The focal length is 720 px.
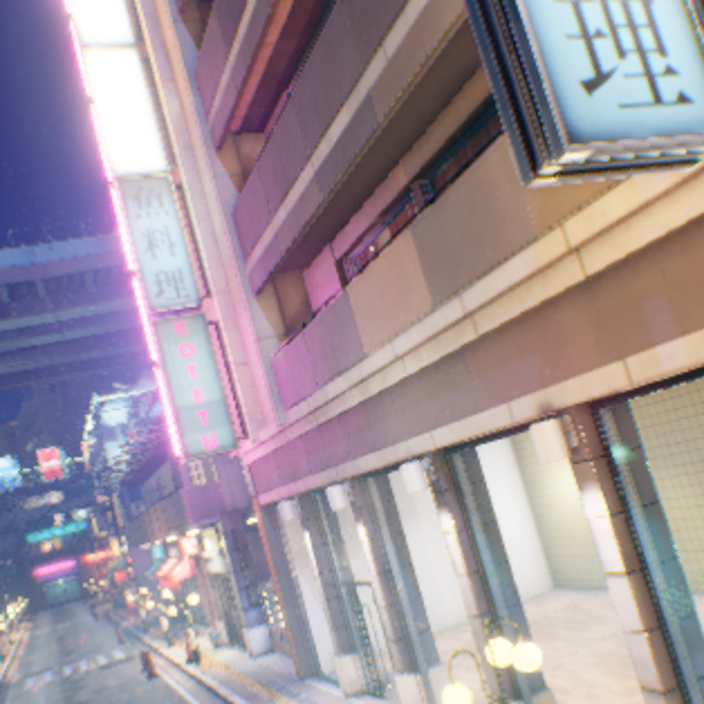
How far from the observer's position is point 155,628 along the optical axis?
33.9 metres

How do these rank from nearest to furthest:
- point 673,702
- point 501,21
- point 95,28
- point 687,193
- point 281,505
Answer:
1. point 501,21
2. point 687,193
3. point 673,702
4. point 281,505
5. point 95,28

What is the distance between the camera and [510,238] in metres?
7.32

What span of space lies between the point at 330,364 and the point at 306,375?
44.8 inches

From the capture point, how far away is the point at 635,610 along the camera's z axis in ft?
22.5

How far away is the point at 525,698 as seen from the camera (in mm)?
9160

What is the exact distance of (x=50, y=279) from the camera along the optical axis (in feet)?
172

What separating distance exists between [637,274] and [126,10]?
661 inches

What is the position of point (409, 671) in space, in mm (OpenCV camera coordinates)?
(942, 5391, 11666)

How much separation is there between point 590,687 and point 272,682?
849 centimetres

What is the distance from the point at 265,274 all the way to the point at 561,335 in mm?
7509

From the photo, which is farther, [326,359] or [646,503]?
[326,359]

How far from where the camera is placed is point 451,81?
31.4 ft

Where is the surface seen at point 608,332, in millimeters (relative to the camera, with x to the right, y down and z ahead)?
(2290, -138, 6634)

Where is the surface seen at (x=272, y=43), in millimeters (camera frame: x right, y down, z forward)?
(-1428, -5297, 12970)

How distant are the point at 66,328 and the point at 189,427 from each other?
48.1m

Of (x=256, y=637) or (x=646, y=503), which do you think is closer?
(x=646, y=503)

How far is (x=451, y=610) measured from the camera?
18.4m

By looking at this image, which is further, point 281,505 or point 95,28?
point 95,28

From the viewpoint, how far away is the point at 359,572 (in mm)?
17737

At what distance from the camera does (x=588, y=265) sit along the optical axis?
6574 mm

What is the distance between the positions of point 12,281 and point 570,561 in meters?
44.9

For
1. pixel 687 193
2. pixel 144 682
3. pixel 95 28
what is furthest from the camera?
pixel 144 682
